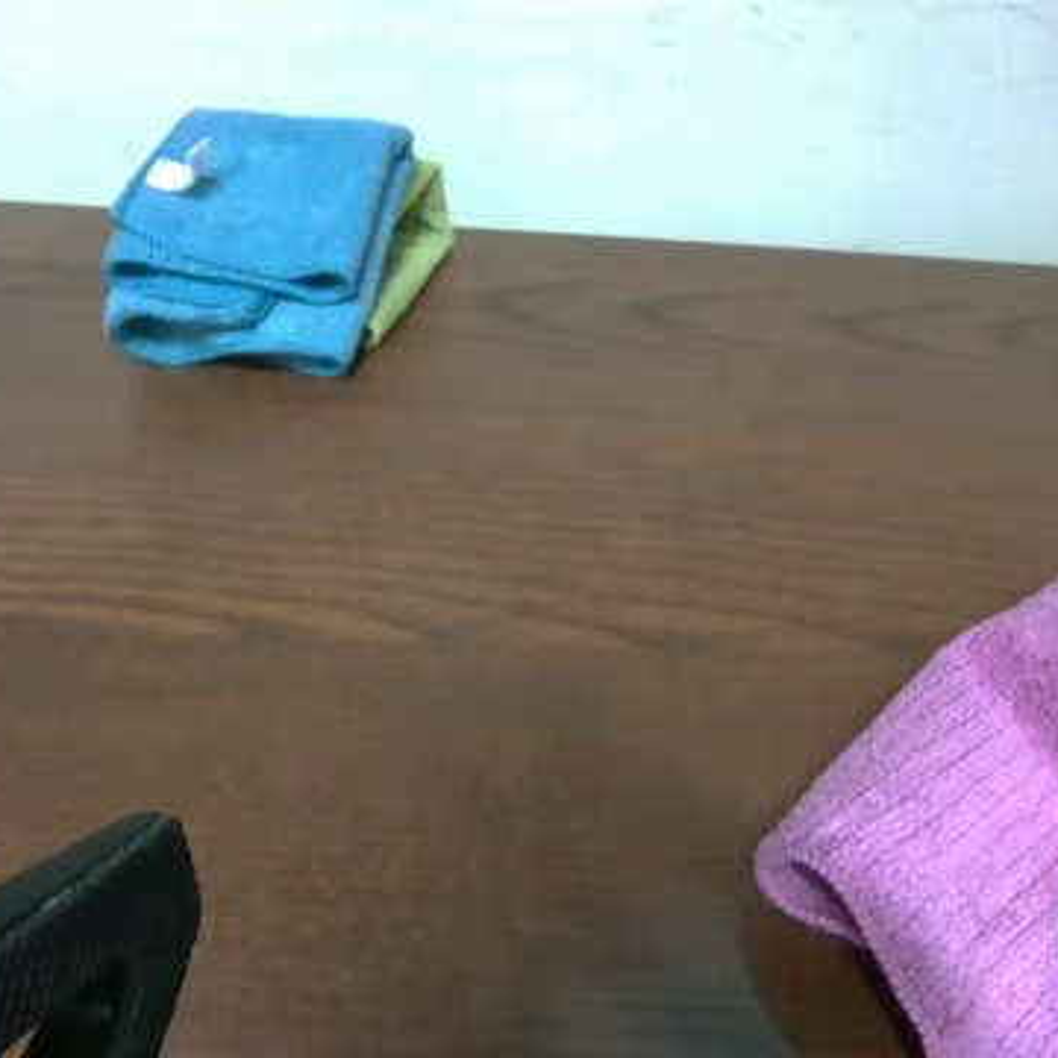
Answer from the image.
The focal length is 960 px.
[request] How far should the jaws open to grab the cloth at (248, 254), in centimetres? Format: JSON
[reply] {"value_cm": 11.9}
